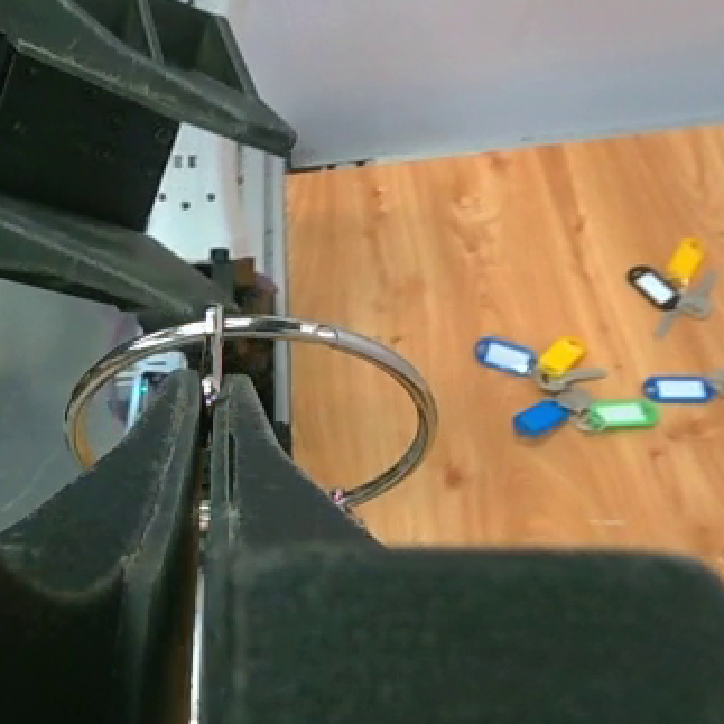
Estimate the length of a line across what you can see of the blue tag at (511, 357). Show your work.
Physical size ~ 4.4 cm
Edge pixels: (477, 349), (533, 363)
Size in pixels = sqrt((533 - 477)**2 + (363 - 349)**2) = 58 px
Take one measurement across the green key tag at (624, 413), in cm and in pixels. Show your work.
Physical size ~ 5.6 cm
Edge pixels: (579, 418), (657, 411)
Size in pixels = sqrt((657 - 579)**2 + (418 - 411)**2) = 78 px
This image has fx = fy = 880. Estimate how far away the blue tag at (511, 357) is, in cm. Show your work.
Depth = focal length * physical size / size in pixels = 880 * 4.4 / 58 = 66.8 cm
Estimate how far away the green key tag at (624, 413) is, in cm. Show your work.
Depth = focal length * physical size / size in pixels = 880 * 5.6 / 78 = 63.2 cm
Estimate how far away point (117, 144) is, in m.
0.243
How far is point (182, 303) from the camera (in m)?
0.187
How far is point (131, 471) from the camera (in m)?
0.099
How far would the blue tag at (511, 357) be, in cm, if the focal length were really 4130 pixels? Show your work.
Depth = focal length * physical size / size in pixels = 4130 * 4.4 / 58 = 313.3 cm
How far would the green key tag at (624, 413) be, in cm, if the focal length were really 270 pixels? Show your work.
Depth = focal length * physical size / size in pixels = 270 * 5.6 / 78 = 19.4 cm
